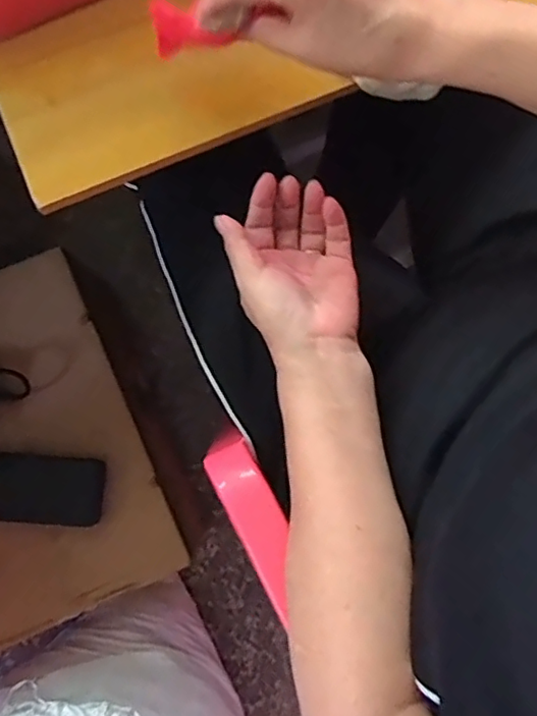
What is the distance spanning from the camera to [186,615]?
2.691ft

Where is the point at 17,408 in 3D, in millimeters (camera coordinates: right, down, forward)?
(-304, 60, 717)

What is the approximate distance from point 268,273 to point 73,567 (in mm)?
479

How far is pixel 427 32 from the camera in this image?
1.024ft

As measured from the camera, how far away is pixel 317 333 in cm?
37.9

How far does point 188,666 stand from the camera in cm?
76.0

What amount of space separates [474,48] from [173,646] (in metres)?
0.735

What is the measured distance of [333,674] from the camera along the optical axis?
1.069 ft

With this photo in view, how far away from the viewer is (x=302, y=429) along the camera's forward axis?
36.9cm

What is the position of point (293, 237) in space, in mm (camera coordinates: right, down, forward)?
(19, -92, 444)

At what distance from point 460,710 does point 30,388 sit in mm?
608

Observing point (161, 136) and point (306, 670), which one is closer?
point (306, 670)

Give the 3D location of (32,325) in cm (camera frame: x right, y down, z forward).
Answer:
(-29.3, -4.1, 72.4)

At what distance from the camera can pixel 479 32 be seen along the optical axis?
1.021 feet

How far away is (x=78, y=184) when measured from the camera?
1.360ft

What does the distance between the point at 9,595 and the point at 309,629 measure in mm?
466

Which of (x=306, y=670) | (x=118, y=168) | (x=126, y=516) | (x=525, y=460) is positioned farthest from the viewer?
(x=126, y=516)

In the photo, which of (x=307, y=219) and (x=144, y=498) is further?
(x=144, y=498)

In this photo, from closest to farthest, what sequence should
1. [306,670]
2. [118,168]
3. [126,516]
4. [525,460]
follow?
[525,460] → [306,670] → [118,168] → [126,516]

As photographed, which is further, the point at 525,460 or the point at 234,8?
the point at 234,8

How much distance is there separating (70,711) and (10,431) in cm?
30.4

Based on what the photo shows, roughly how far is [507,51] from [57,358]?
599 millimetres

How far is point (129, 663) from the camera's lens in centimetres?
72.1
